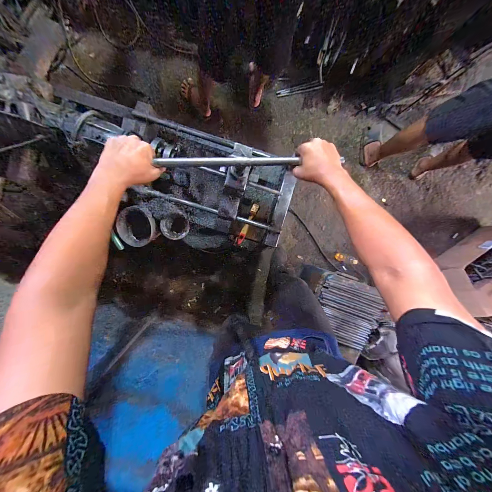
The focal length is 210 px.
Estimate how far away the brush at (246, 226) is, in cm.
70.6
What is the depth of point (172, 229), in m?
0.664
